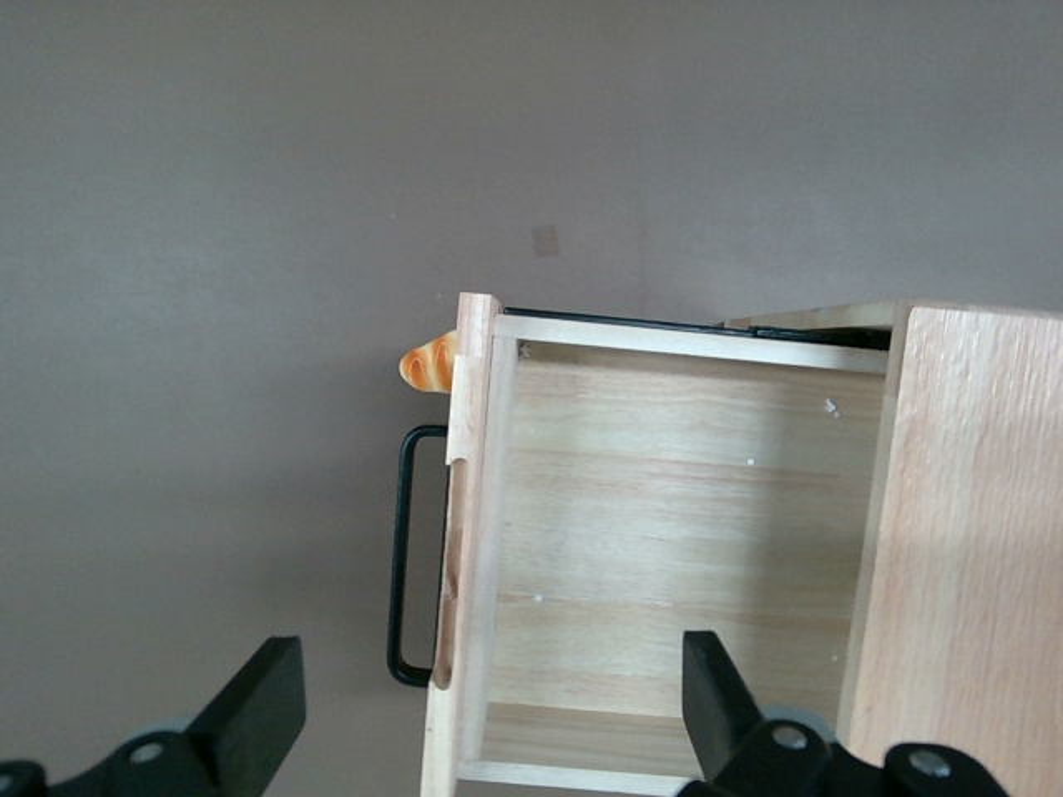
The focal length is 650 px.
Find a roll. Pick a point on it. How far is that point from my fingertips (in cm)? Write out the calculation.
Where the fingertips would meet: pixel (488, 614), depth: about 16.3 cm
Roll: pixel (427, 364), depth: about 61.2 cm
Ahead = object depth - fingertip depth = 61.2 - 16.3 = 44.9 cm
Right of the fingertips: about -9.1 cm
Down from the fingertips: about -9.4 cm
Distance = sqrt(ahead^2 + right^2 + down^2) = sqrt(44.9^2 + (-9.1)^2 + (-9.4)^2) = 46.8 cm
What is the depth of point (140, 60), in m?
0.618
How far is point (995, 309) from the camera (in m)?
0.320
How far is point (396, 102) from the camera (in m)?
0.622
